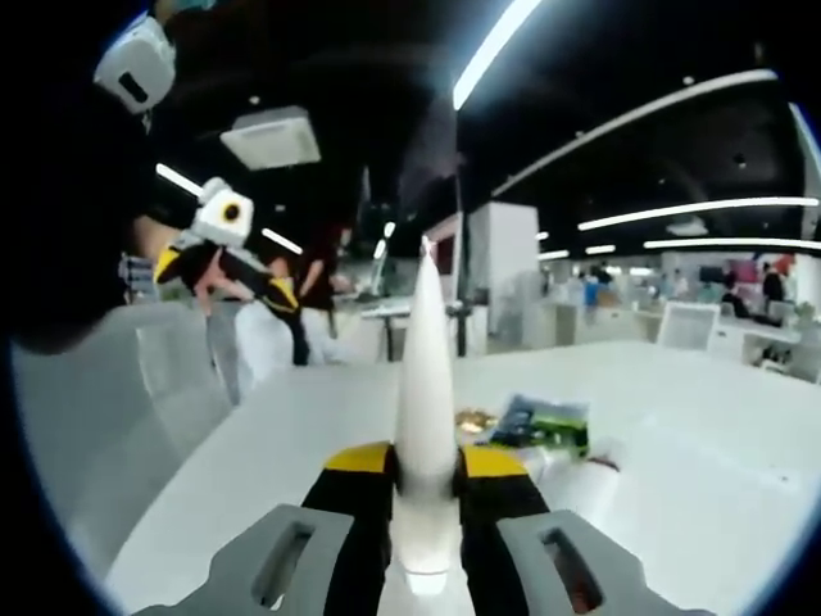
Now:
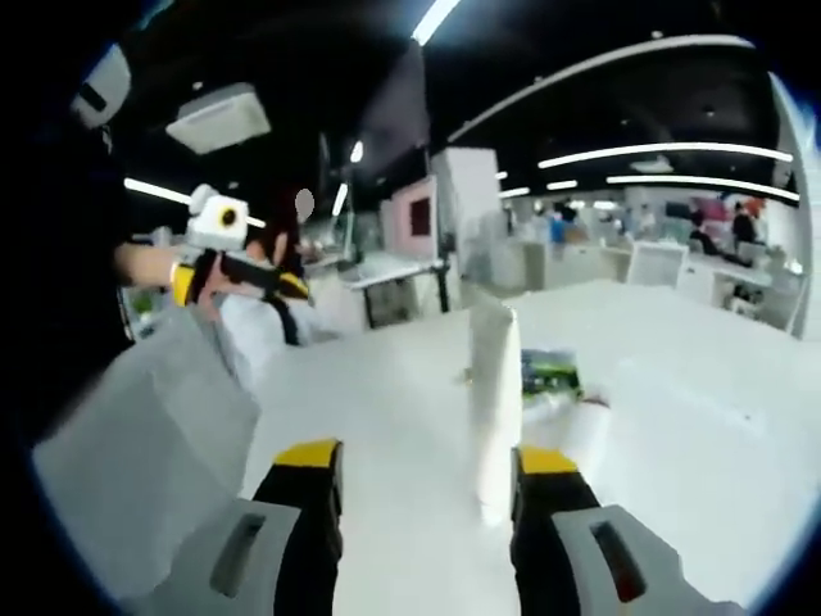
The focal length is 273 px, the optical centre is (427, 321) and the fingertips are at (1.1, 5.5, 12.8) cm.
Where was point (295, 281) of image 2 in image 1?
[286, 289]
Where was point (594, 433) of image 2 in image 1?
[598, 494]
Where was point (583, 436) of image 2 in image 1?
[583, 497]
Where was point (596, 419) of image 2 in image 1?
[601, 480]
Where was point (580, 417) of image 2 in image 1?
[581, 478]
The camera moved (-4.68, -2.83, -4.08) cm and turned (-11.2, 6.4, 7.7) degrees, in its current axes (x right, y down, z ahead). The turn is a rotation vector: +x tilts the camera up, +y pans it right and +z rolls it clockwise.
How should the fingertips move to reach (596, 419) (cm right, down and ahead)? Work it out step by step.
Same point in image 1: (601, 480)
Lens distortion: significant, but it mostly cancels in the depth
Corrected for the turn = (601, 480) rotated by (11.2, -6.4, -7.7) degrees = (563, 389)
Parallax in x = 563 - 596 = -33 px
Pixels from centre = 563 - 427 = 136 px
Depth = (focal length * move right - pixels from centre * move ahead) / parallax = (273 * (-4.68) - 136 * (-4.08)) / (-33) = (-1277.64 - (-554.88)) / (-33) = -722.76 / (-33) = 21.9 cm
Right of the camera ~ 16.5 cm
Down from the camera ~ 9.6 cm
From the fingertips = (right, down, depth) - fingertips = (16.5, 9.6, 21.9) - (1.1, 5.5, 12.8) = (15.4, 4.1, 9.1) cm
Is that point where the fingertips would close? no
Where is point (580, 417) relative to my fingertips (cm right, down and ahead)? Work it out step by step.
Same point in image 1: (581, 478)
Lens distortion: significant, but it mostly cancels in the depth
Corrected for the turn = (581, 478) rotated by (11.2, -6.4, -7.7) degrees = (547, 391)
Parallax in x = 547 - 580 = -33 px
Pixels from centre = 547 - 427 = 120 px
Depth = (focal length * move right - pixels from centre * move ahead) / parallax = (273 * (-4.68) - 120 * (-4.08)) / (-33) = (-1277.64 - (-489.6)) / (-33) = -788.04 / (-33) = 23.9 cm
Right of the camera ~ 15.8 cm
Down from the camera ~ 10.0 cm
From the fingertips = (right, down, depth) - fingertips = (15.8, 10.0, 23.9) - (1.1, 5.5, 12.8) = (14.7, 4.5, 11.1) cm
Is that point where the fingertips would close? no
